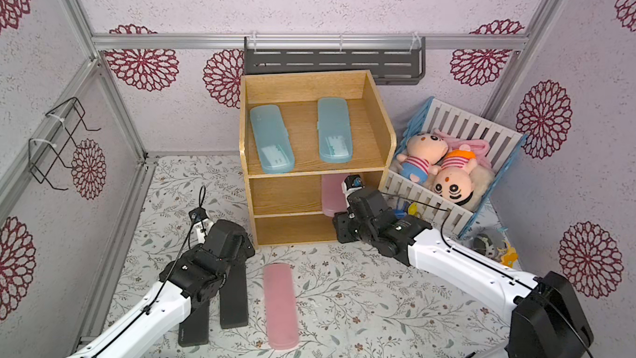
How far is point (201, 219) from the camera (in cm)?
71.7
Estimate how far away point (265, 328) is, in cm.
86.1
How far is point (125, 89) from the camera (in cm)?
107.7
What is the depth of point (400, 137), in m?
1.092
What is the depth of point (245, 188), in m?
0.782
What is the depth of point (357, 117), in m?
0.876
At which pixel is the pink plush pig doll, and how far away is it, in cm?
(424, 150), 105.0 cm
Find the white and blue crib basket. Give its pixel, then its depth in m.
(449, 161), 1.036 m
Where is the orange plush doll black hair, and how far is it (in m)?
(458, 179), 0.985 m
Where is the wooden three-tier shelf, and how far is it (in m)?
(297, 131), 0.840 m
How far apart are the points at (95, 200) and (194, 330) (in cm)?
48.5
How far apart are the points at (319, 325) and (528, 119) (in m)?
0.821
